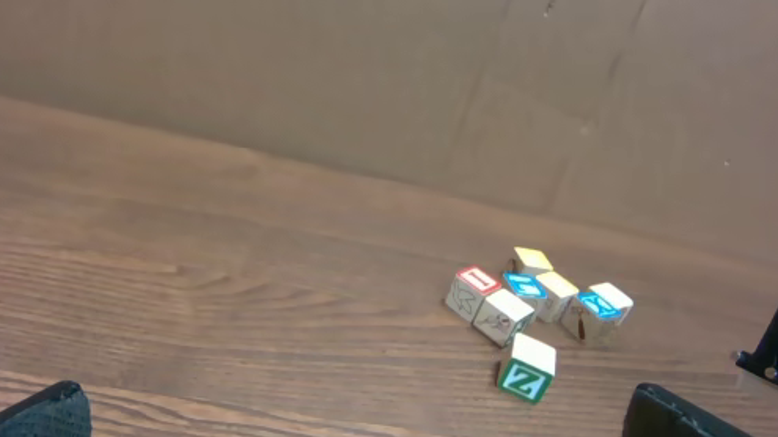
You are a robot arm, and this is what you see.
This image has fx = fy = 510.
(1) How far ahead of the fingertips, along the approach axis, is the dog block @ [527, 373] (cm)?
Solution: Around 19.8 cm forward.
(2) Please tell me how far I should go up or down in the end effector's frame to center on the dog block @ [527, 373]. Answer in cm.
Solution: In the gripper's own frame, the vertical correction needed to align with the dog block @ [527, 373] is 16.7 cm down.
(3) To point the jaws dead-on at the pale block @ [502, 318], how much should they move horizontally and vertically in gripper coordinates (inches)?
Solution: It's 4.7 in to the right and 6.3 in down in the gripper's frame.
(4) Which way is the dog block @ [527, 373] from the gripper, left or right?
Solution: Hmm, right.
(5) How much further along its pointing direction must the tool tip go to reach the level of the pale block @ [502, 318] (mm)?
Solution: 253 mm or so.
